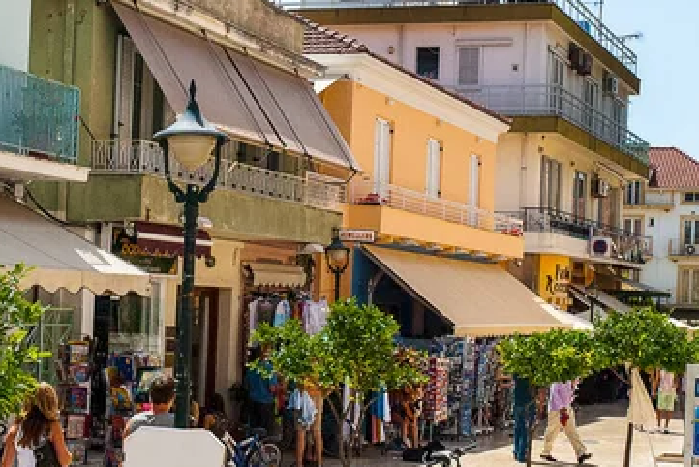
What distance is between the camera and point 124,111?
70.6ft

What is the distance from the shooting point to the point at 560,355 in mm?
17243

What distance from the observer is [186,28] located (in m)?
22.4

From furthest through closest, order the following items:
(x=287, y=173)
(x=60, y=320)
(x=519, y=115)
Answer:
(x=519, y=115) → (x=287, y=173) → (x=60, y=320)

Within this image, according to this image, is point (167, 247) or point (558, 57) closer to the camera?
point (167, 247)

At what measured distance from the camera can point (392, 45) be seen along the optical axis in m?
42.2

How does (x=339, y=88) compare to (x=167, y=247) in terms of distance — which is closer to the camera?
(x=167, y=247)

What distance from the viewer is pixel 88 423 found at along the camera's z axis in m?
19.7

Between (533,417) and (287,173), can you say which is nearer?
(533,417)

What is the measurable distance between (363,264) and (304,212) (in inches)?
163

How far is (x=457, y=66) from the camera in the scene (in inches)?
1656

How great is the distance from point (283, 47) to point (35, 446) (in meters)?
15.3

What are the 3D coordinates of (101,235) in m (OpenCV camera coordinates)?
(-3.39, 0.03, 20.67)

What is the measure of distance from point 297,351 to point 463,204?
23509 mm

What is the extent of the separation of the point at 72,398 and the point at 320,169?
1006 cm

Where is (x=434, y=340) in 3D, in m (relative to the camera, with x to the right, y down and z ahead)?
(1.62, 2.02, 28.66)

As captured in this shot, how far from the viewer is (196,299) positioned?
82.2 ft

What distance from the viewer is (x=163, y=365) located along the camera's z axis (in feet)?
72.9

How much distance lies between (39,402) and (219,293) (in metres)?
14.2

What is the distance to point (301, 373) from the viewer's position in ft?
39.8

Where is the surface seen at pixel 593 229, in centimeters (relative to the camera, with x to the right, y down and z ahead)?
(731, -11, 4537)

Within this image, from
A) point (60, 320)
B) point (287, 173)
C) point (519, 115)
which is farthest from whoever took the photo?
point (519, 115)

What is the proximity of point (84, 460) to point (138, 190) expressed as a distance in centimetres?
362
